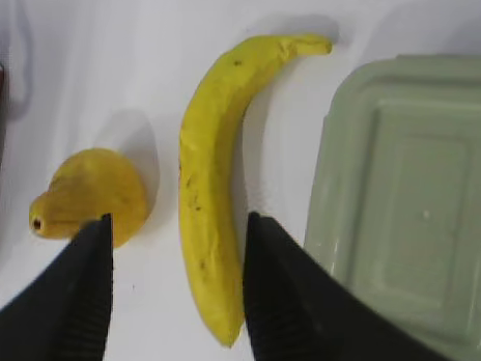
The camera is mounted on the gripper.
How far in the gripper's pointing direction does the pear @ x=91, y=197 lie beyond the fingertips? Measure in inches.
The pear @ x=91, y=197: 7.9 inches.
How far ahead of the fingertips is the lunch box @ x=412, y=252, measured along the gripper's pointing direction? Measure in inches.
Still 3.2 inches.
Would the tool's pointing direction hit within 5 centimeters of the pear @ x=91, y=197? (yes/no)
No
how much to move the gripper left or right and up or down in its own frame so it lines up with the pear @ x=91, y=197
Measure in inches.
Shift 2.1 inches left and 4.0 inches down.
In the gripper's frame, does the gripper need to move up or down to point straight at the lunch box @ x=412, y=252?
The gripper should go down.
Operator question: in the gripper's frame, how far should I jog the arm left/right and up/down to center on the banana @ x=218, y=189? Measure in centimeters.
Go 3.0 centimeters right and 8.6 centimeters down.
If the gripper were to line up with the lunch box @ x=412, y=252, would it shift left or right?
Hmm, right.
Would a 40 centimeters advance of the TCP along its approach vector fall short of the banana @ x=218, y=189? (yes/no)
No
